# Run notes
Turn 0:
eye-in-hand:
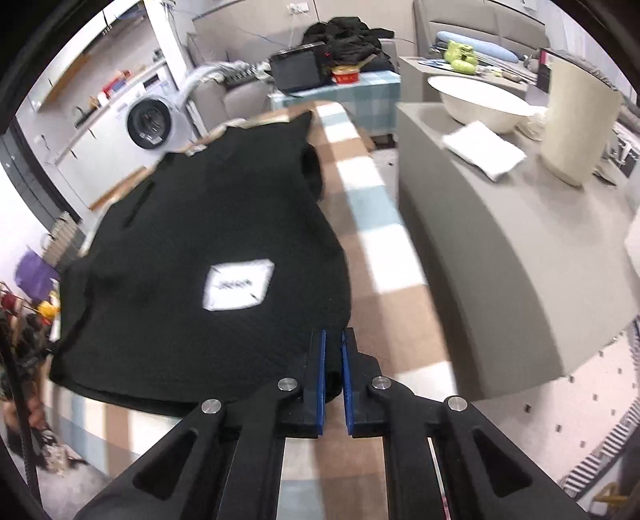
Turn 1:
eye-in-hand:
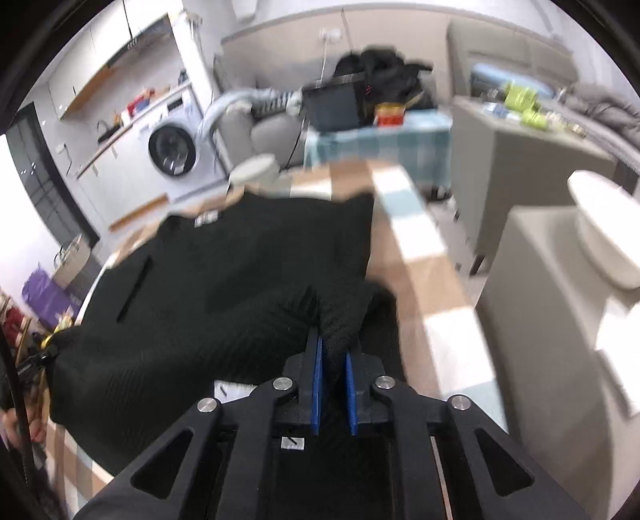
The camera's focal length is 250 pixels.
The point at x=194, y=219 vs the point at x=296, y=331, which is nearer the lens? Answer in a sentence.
In this photo, of the point at x=194, y=219 and the point at x=296, y=331, the one closer to the camera is the point at x=296, y=331.

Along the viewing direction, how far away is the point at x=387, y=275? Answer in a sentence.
The estimated depth of the point at x=387, y=275 from the camera is 23.9 cm.

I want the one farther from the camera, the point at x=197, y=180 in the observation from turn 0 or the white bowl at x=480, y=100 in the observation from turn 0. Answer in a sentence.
Between the point at x=197, y=180 in the observation from turn 0 and the white bowl at x=480, y=100 in the observation from turn 0, the greater distance from the camera belongs to the point at x=197, y=180 in the observation from turn 0.

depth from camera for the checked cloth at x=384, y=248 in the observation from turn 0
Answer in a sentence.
The distance from the camera to the checked cloth at x=384, y=248 in the observation from turn 0 is 22.7 cm.

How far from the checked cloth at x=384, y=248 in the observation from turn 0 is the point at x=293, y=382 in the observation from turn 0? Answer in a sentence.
The vector from the point at x=293, y=382 in the observation from turn 0 to the checked cloth at x=384, y=248 in the observation from turn 0 has a length of 17.2 cm.

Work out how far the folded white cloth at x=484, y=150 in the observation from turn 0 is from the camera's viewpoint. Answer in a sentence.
The range from the camera to the folded white cloth at x=484, y=150 in the observation from turn 0 is 18.1 cm.

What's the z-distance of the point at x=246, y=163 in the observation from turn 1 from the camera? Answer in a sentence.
The depth at the point at x=246, y=163 in the observation from turn 1 is 143.1 cm.

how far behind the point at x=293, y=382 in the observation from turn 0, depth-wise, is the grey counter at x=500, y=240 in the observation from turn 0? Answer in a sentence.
The offset in depth of the grey counter at x=500, y=240 in the observation from turn 0 relative to the point at x=293, y=382 in the observation from turn 0 is 7.7 cm.

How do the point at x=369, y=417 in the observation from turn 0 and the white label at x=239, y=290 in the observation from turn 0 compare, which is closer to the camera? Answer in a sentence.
In the comparison between the point at x=369, y=417 in the observation from turn 0 and the white label at x=239, y=290 in the observation from turn 0, the closer to the camera is the point at x=369, y=417 in the observation from turn 0.

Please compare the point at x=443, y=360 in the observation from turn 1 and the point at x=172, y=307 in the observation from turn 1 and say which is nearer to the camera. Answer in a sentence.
Of the point at x=172, y=307 in the observation from turn 1 and the point at x=443, y=360 in the observation from turn 1, the one nearer the lens is the point at x=443, y=360 in the observation from turn 1.

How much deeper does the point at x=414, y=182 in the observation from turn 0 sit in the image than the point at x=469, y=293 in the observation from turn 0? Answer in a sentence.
The point at x=414, y=182 in the observation from turn 0 is farther from the camera than the point at x=469, y=293 in the observation from turn 0 by 9.8 cm.

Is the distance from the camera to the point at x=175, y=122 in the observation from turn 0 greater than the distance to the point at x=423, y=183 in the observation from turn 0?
Yep

